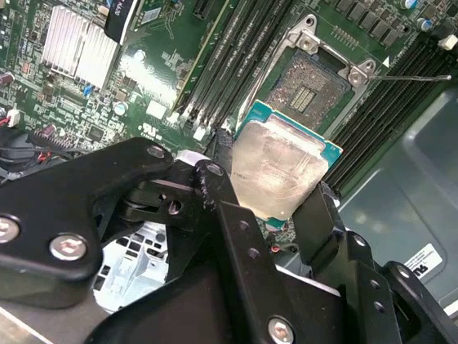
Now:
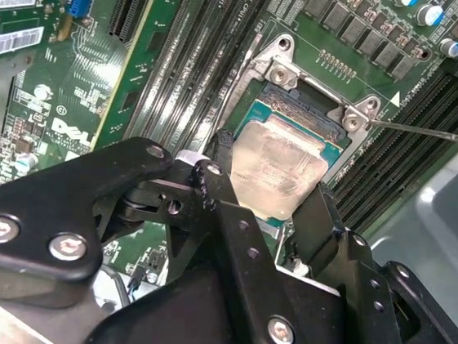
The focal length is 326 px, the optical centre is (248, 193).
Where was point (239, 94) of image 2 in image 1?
[276, 58]
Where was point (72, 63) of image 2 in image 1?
[163, 34]
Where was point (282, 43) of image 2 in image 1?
[308, 21]
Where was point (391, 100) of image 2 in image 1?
[383, 63]
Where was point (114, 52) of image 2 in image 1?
[194, 27]
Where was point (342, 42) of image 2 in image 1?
[349, 20]
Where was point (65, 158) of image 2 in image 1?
[148, 106]
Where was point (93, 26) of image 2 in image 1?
[181, 9]
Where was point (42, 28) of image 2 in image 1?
[160, 8]
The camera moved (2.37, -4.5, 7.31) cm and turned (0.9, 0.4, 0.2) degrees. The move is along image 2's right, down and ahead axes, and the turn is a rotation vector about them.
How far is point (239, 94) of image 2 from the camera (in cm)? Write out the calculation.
Same point in image 1: (276, 58)
Lens distortion: small
Corrected for the turn = (276, 58) rotated by (-0.9, -0.4, -0.2) degrees = (273, 64)
Disparity in x = 273 - 239 = 34 px
Pixels from centre = 273 - 248 = 25 px
Depth = (focal length * move right - pixels from centre * move ahead) / disparity = (326 * 2.37 - 25 * 7.31) / 34 = (772.62 - 182.75) / 34 = 589.87 / 34 = 17.3 cm
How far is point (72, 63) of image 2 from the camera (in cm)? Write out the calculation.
Same point in image 1: (163, 34)
Lens distortion: small
Corrected for the turn = (163, 34) rotated by (-0.9, -0.4, -0.2) degrees = (161, 40)
Disparity in x = 161 - 72 = 89 px
Pixels from centre = 161 - 248 = -87 px
Depth = (focal length * move right - pixels from centre * move ahead) / disparity = (326 * 2.37 - (-87) * 7.31) / 89 = (772.62 - (-635.97)) / 89 = 1408.59 / 89 = 15.8 cm
